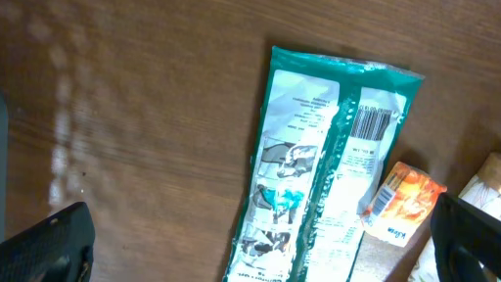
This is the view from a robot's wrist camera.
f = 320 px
**Question:** I need to center on the barcode at (373, 119). Shift left or right? Use a full sentence.
**Answer:** The barcode at (373, 119) is positioned to the gripper's right.

**Question:** how far sideways is the green-and-white plastic packet at (338, 100) from the tool tip
[cm] Use a full sentence.
**Answer:** To be in line with the green-and-white plastic packet at (338, 100), the fingertips should slide 7.3 cm right.

**Question:** gripper pushed 10 cm where it points... still short of the green-and-white plastic packet at (338, 100)? (Y/N)
**Answer:** Y

**Question:** what's the forward distance to the barcode at (373, 119) from the fingertips along the gripper's pointing direction
[cm] Use a full sentence.
**Answer:** The gripper's remaining advance to be level with the barcode at (373, 119) is 18.5 cm.

